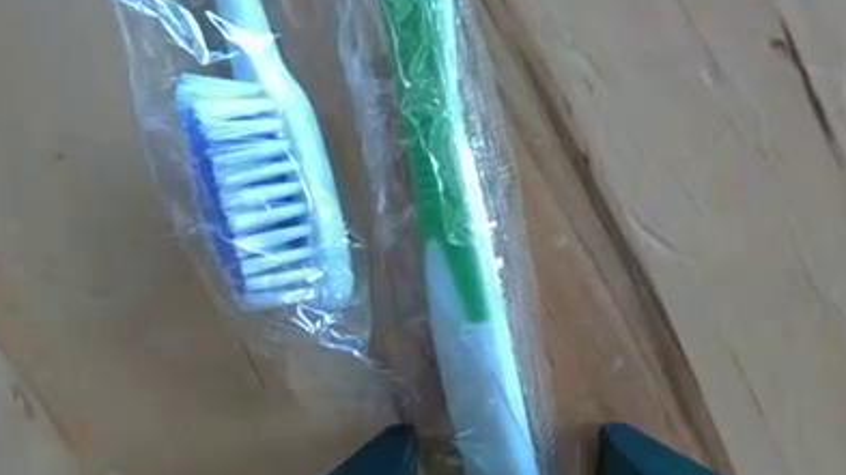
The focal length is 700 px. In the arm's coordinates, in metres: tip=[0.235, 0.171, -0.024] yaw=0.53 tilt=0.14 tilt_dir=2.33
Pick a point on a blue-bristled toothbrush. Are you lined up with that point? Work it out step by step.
Blue-bristled toothbrush: pixel (257, 149)
Spot straight below the gripper: (518, 445)
Error right in the picture: about -0.033 m
Error up in the picture: about 0.044 m
Picture right, in the arm's axes = (cos(yaw), sin(yaw)) = (cos(0.53), sin(0.53)) = (0.863, 0.506)
Picture up, in the arm's axes = (-sin(yaw), cos(yaw)) = (-0.506, 0.863)
Move = error right * picture right + error up * picture up = -0.033 * (0.863, 0.506) + 0.044 * (-0.506, 0.863) = (-0.051, 0.021) m
New position = tip + move = (0.235, 0.171) + (-0.051, 0.021) = (0.184, 0.192) m
Length of the move = sqrt((-0.051)^2 + 0.021^2) = 0.055 m
Lined up (within 0.02 m)? 0.055 >= 0.02, so no
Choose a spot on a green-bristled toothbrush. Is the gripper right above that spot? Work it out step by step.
Green-bristled toothbrush: pixel (468, 310)
Spot straight below the gripper: (518, 445)
Error right in the picture: about -0.008 m
Error up in the picture: about 0.026 m
Picture right, in the arm's axes = (cos(yaw), sin(yaw)) = (cos(0.53), sin(0.53)) = (0.863, 0.506)
Picture up, in the arm's axes = (-sin(yaw), cos(yaw)) = (-0.506, 0.863)
Move = error right * picture right + error up * picture up = -0.008 * (0.863, 0.506) + 0.026 * (-0.506, 0.863) = (-0.020, 0.018) m
New position = tip + move = (0.235, 0.171) + (-0.020, 0.018) = (0.215, 0.189) m
Length of the move = sqrt((-0.020)^2 + 0.018^2) = 0.027 m
Lined up (within 0.02 m)? 0.027 >= 0.02, so no
